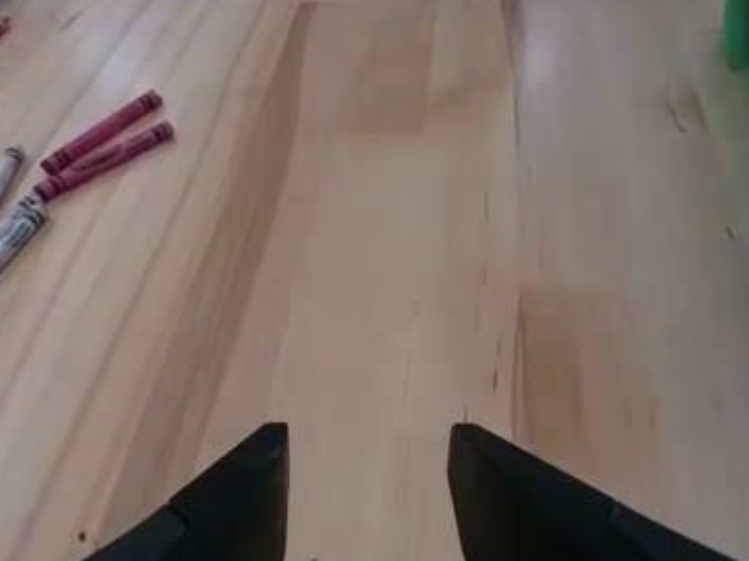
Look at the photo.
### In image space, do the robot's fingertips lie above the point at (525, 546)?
yes

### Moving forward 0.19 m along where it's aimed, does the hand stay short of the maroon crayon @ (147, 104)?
yes

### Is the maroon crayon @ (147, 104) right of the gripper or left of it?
left

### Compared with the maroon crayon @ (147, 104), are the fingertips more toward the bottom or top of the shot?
bottom

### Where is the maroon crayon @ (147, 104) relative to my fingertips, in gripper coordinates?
0.112 m to the left, 0.062 m up, 0.289 m forward

